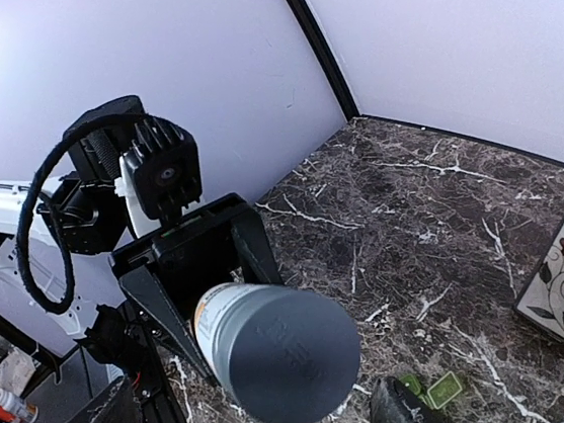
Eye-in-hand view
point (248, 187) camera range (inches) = 32.8
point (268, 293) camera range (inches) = 4.6
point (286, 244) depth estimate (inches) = 25.3
